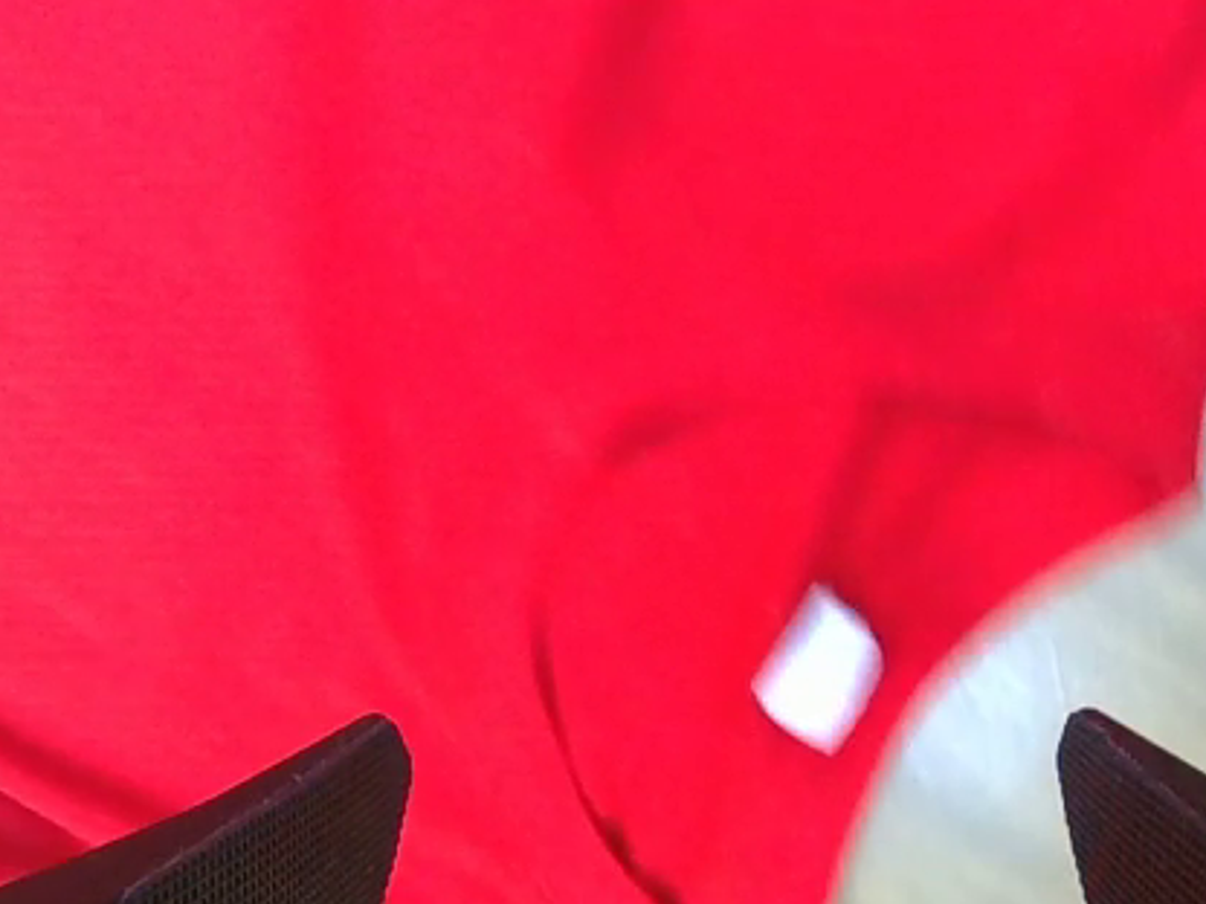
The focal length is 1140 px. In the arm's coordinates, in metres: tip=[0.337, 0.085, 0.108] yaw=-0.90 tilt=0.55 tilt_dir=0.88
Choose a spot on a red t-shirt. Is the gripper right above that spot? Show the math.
Red t-shirt: at (418, 308)
Spot straight below the gripper: (799, 532)
Offset right in the image ~ -0.078 m
Offset up in the image ~ 0.047 m
Image right, in the arm's axes = (cos(yaw), sin(yaw)) = (cos(-0.90), sin(-0.90)) = (0.622, -0.783)
Image up, in the arm's axes = (-sin(yaw), cos(yaw)) = (0.783, 0.622)
Move = offset right * image right + offset up * image up = -0.078 * (0.622, -0.783) + 0.047 * (0.783, 0.622) = (-0.012, 0.090) m
New position = tip + move = (0.337, 0.085) + (-0.012, 0.090) = (0.325, 0.175) m
Distance to move = sqrt((-0.012)**2 + 0.090**2) = 0.091 m
Lined up (within 0.02 m)? 0.091 >= 0.02, so no
